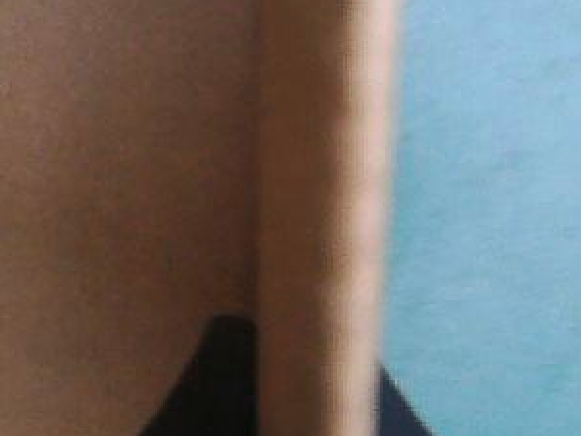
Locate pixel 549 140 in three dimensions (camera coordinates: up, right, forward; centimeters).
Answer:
(1.6, 5.3, 19.8)

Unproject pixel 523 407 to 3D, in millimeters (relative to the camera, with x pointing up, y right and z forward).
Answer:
(-40, 50, 211)

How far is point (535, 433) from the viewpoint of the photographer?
21.3 centimetres

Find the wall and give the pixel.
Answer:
[324, 101]

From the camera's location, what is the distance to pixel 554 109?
0.196 m

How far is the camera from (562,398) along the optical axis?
212 mm

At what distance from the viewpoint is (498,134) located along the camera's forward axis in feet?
0.645

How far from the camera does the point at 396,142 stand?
19.5 centimetres

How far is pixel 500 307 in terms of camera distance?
20.6cm

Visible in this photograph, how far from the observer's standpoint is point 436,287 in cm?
20.3

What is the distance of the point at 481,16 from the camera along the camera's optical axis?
19.0 cm
